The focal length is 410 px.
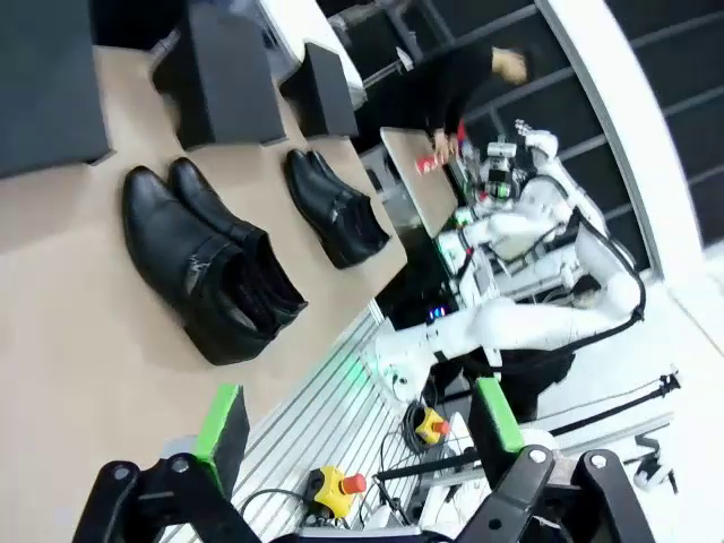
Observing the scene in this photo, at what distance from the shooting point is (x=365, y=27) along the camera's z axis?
4.51 metres

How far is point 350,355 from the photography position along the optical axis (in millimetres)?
1029

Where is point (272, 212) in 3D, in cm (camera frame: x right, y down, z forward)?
(-15.9, -11.7, 71.5)

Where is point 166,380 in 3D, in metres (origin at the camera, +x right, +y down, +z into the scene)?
(-0.217, 0.115, 0.414)

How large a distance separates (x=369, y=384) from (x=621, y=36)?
4.50 m

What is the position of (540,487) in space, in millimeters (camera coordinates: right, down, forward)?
(45, 52, 86)

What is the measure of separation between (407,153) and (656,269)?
11.913 feet

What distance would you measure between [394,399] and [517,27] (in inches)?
175.34

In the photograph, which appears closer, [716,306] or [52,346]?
[52,346]

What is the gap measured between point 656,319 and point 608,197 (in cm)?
148.8

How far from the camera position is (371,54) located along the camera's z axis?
4630mm

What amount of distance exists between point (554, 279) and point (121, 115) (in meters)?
3.26

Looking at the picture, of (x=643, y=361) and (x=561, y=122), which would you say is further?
(x=561, y=122)

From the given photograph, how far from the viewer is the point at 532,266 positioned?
3269mm

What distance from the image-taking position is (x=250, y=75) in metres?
0.63

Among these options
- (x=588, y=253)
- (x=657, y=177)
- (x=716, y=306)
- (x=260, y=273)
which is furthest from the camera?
(x=657, y=177)

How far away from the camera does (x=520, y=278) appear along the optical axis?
10.804 feet

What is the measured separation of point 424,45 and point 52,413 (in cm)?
509.3

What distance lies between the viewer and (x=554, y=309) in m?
0.92

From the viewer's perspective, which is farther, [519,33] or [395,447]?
[519,33]

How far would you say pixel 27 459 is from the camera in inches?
9.60

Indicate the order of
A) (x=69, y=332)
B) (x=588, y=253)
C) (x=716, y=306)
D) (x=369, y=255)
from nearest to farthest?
(x=69, y=332), (x=369, y=255), (x=588, y=253), (x=716, y=306)

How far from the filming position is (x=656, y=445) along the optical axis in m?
0.77
